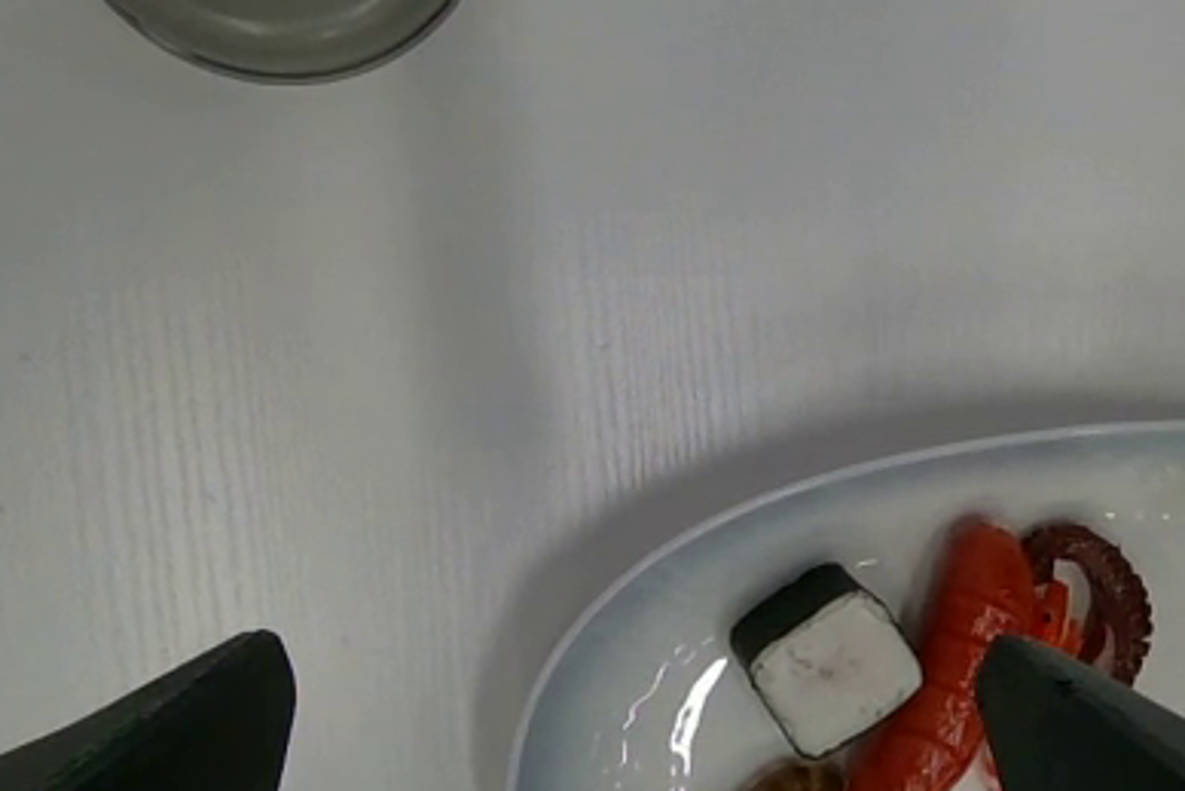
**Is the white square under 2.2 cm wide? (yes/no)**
no

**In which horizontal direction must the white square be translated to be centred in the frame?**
left

